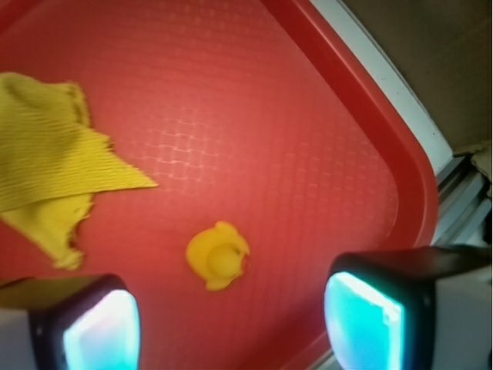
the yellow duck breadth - 0.032 metres.
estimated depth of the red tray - 0.159 metres.
